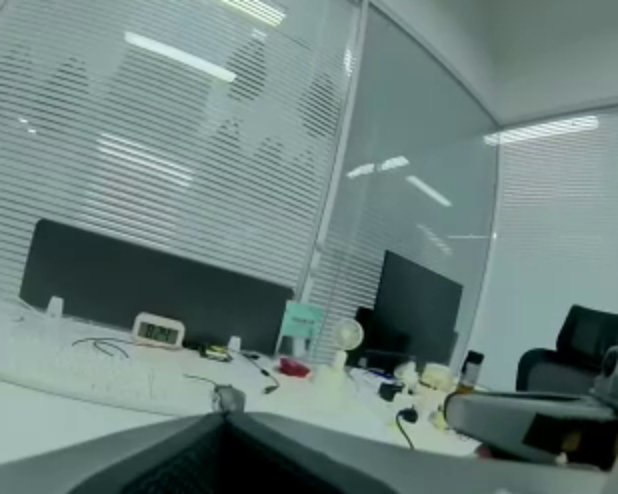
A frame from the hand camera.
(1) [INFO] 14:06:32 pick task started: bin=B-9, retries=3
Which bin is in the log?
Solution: The log gives the bin as B-9.
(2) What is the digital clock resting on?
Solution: The digital clock is on the white desk.
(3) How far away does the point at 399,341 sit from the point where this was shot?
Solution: 114.4 cm.
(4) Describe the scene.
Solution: A tilted view shows a white office desk with a digital clock, a small fan, cables and assorted small items. A dark monitor and a low dark divider panel stand along it, with a black office chair to the right. Behind them are glass partitions with blinds, reflecting the ceiling lights.
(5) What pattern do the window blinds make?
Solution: Thin horizontal stripes
